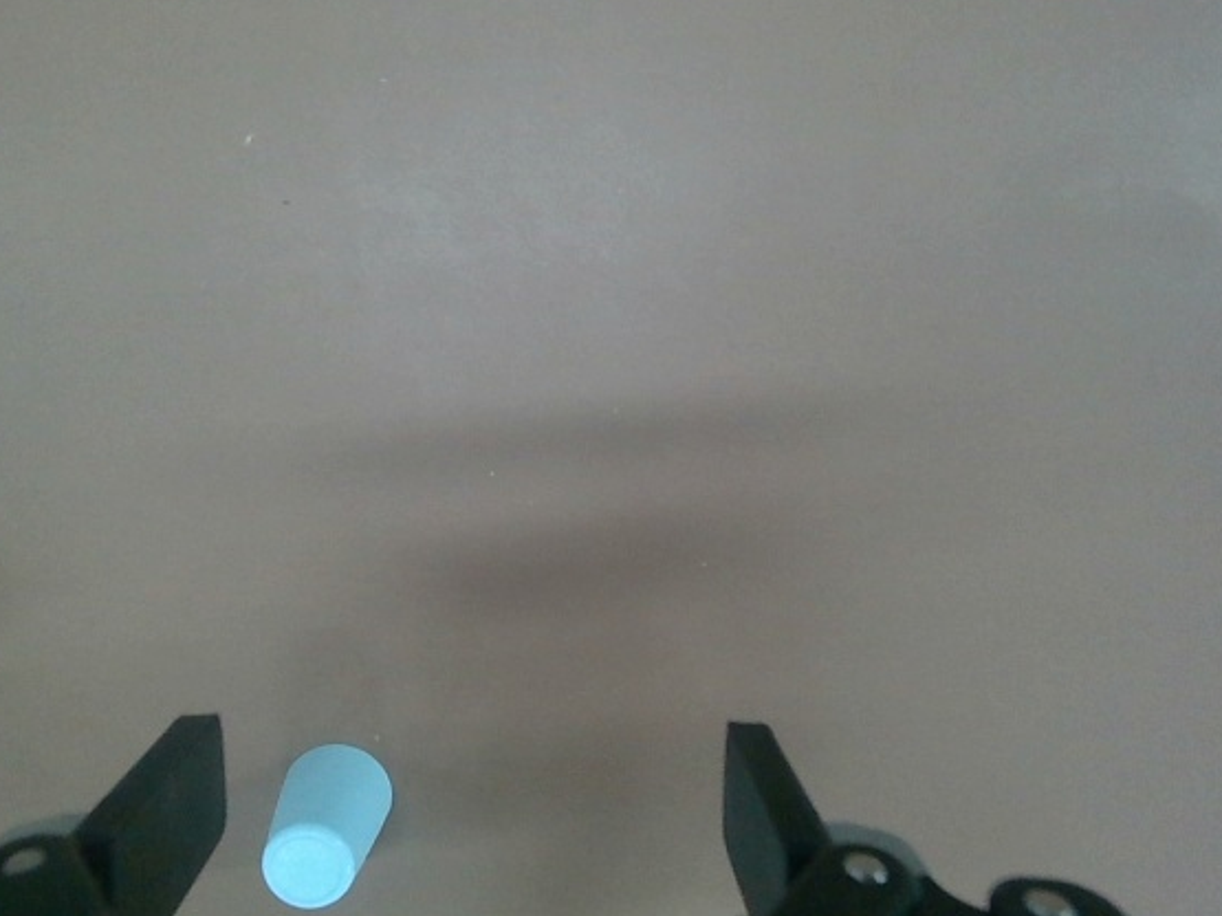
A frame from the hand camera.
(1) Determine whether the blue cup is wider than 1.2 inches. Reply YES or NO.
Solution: YES
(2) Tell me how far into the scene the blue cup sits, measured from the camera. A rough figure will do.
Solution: 21 inches
